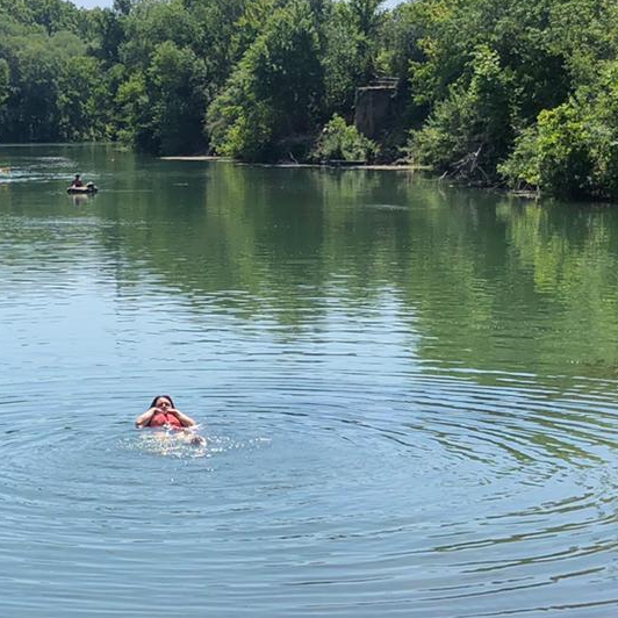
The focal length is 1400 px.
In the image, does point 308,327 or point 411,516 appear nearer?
point 411,516

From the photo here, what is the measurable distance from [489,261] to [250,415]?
16161mm

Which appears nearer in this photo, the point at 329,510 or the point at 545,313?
the point at 329,510

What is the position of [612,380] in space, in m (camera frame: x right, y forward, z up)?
(3.57, 16.20, -0.84)

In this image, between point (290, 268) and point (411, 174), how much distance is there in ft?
137

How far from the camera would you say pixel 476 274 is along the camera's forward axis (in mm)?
27611

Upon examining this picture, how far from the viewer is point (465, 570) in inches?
372

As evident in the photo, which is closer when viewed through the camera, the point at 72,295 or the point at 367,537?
the point at 367,537

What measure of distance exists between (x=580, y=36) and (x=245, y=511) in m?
44.4

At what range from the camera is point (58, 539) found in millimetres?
10349

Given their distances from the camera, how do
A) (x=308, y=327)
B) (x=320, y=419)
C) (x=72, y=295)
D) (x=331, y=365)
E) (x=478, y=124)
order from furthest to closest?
(x=478, y=124) > (x=72, y=295) > (x=308, y=327) > (x=331, y=365) > (x=320, y=419)

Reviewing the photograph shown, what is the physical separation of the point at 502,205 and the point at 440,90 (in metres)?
21.7

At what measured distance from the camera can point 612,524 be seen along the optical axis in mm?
10482

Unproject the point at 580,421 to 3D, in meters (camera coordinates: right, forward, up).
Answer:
(2.76, 14.04, -1.14)

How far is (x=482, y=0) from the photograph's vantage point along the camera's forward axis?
6088 cm

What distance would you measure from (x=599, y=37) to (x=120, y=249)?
2430 centimetres

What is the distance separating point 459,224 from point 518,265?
1090 centimetres

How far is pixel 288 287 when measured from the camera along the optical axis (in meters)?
26.0

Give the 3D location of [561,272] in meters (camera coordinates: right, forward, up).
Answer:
(5.04, 27.67, 0.74)

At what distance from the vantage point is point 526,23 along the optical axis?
57.0 metres

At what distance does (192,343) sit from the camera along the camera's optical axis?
1937cm

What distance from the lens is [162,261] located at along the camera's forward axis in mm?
30806

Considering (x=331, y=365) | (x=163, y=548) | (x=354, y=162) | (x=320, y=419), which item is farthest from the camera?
(x=354, y=162)
